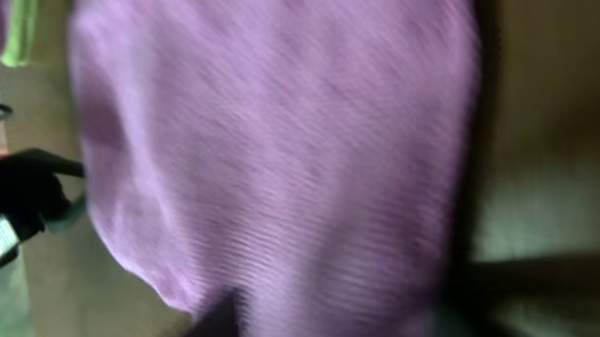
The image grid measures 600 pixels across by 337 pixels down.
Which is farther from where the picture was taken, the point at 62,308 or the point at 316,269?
the point at 62,308

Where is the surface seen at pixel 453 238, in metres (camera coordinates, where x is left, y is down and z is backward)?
(-0.033, 0.015, -0.087)

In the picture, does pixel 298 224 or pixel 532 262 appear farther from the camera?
pixel 298 224

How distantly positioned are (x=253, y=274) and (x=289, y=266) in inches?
0.77

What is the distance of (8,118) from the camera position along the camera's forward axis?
0.81m

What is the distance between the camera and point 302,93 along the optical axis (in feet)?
0.38

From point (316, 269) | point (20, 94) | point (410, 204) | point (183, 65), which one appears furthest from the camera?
point (20, 94)

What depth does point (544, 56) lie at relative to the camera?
0.230 feet

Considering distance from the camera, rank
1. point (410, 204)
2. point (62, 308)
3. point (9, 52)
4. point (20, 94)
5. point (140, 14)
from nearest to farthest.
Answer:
point (410, 204) < point (140, 14) < point (9, 52) < point (62, 308) < point (20, 94)

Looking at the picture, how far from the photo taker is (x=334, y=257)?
0.11 meters

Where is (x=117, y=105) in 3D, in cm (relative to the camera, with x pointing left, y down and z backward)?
(9.8, -3.4, -22.9)

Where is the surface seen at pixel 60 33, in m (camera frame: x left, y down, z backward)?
(0.212, -0.120, -0.377)

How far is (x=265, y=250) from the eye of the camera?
0.13 m

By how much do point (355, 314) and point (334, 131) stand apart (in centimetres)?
4.7

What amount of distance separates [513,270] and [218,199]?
9.9 centimetres

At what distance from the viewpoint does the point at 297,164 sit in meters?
0.12

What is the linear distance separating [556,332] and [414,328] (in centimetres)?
3.0

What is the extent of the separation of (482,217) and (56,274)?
1.990 ft

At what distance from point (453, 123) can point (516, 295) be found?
3.7cm

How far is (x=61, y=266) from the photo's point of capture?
516mm

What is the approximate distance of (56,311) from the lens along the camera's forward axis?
59.8 cm

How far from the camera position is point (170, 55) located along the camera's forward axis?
17.0 cm

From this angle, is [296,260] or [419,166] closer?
[419,166]
